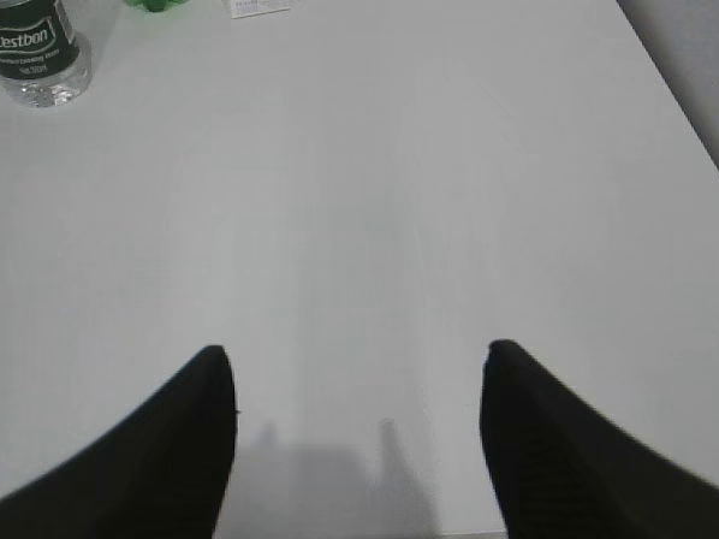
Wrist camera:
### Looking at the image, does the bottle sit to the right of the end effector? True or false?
False

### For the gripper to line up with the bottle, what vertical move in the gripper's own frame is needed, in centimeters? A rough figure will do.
4 up

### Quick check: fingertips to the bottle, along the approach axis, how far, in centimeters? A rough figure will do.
29

